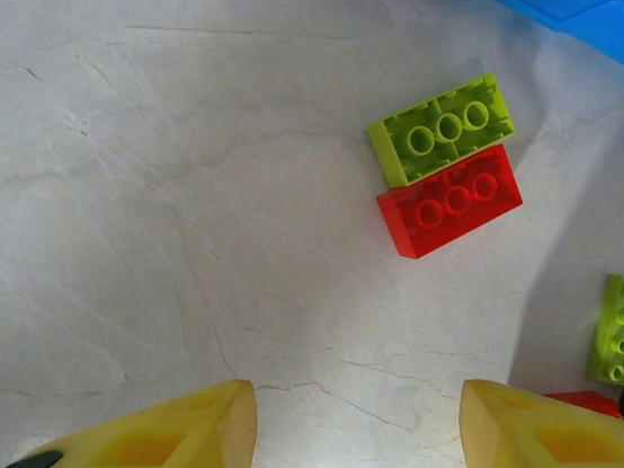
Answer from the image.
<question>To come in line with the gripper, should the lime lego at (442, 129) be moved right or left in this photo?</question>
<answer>Left</answer>
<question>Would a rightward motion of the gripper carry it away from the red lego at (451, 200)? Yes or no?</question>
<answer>No</answer>
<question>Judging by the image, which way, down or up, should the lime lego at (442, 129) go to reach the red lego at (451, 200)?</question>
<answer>Down</answer>
